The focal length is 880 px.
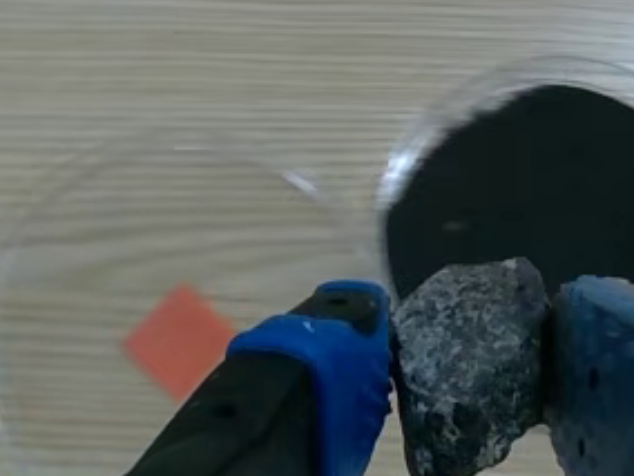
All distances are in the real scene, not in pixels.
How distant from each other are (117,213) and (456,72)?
0.300 ft

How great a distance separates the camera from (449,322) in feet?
0.443

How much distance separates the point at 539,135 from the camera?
0.716ft

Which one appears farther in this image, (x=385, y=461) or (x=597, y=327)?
(x=385, y=461)

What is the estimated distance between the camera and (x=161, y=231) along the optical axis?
215 millimetres

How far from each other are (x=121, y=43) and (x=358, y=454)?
0.467 feet

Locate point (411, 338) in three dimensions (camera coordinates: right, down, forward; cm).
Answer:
(1.5, 1.6, 13.5)

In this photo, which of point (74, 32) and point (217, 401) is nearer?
point (217, 401)

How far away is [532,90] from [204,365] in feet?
0.348

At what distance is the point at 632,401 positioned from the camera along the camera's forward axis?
0.373 feet

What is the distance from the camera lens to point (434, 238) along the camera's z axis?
0.688 ft

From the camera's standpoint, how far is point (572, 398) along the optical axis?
13.1 centimetres

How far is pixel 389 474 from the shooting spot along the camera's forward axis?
19.7 centimetres

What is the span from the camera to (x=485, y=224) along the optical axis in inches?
8.30

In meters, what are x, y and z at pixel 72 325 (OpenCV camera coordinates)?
(-0.056, 0.021, 0.208)

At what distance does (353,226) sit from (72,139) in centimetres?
7.2

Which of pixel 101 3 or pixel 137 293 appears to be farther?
pixel 101 3

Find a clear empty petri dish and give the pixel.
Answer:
(54, 367)

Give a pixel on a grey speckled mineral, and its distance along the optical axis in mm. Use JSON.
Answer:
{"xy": [460, 351], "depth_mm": 132}
